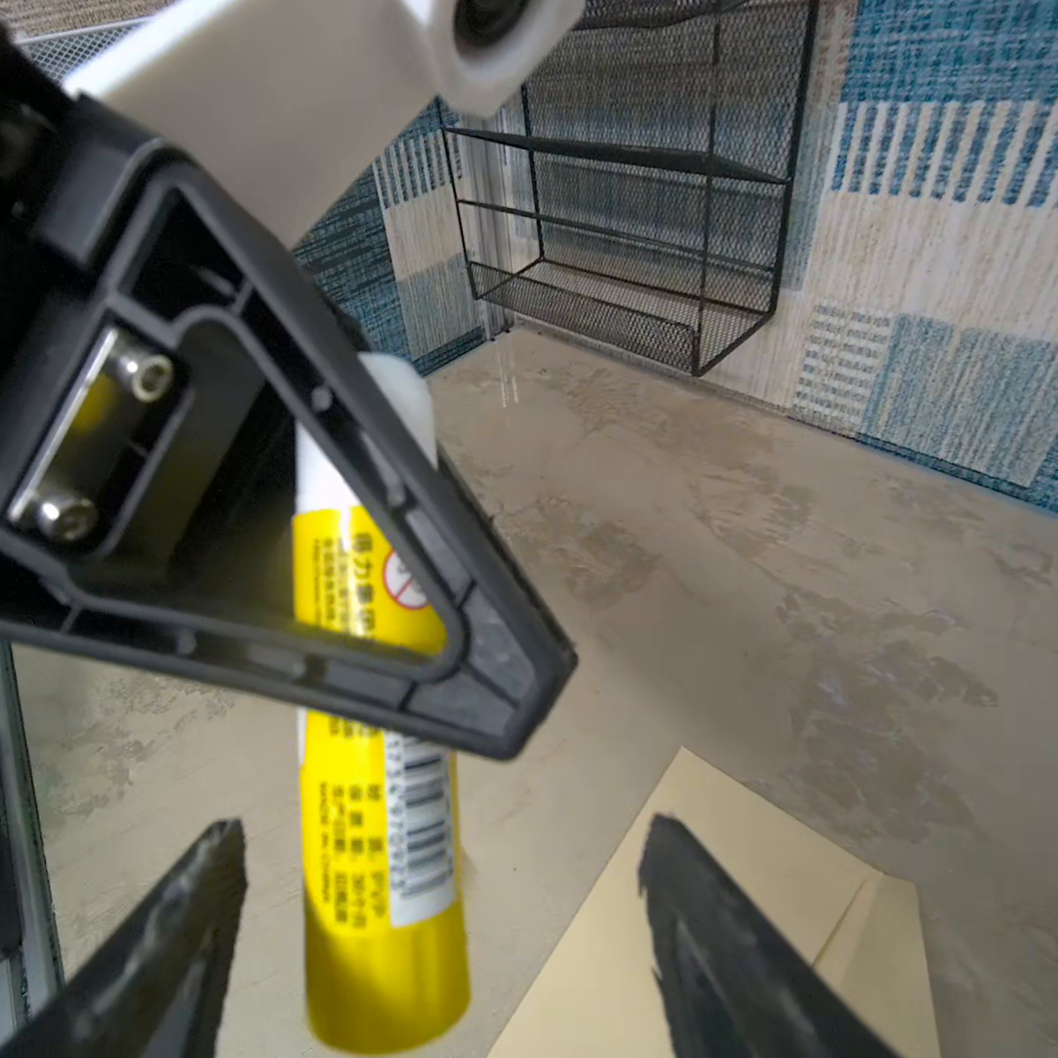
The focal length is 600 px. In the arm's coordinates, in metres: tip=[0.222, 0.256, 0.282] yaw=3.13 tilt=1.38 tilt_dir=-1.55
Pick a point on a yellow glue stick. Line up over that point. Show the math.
Yellow glue stick: at (383, 825)
Going straight down, the gripper lands at: (439, 862)
Error right in the image ≈ -0.004 m
Error up in the image ≈ -0.004 m
Image right, in the arm's axes = (cos(yaw), sin(yaw)) = (cos(3.13), sin(3.13)) = (-1.000, 0.012)
Image up, in the arm's axes = (-sin(yaw), cos(yaw)) = (-0.012, -1.000)
Move = error right × image right + error up × image up = -0.004 × (-1.000, 0.012) + (-0.004) × (-0.012, -1.000) = (0.004, 0.004) m
Goal = tip + move = (0.222, 0.256) + (0.004, 0.004) = (0.226, 0.260) m
Length of the move = √(0.004² + 0.004²) = 0.006 m
Already lined up (within 0.02 m)? 0.006 < 0.02, so yes
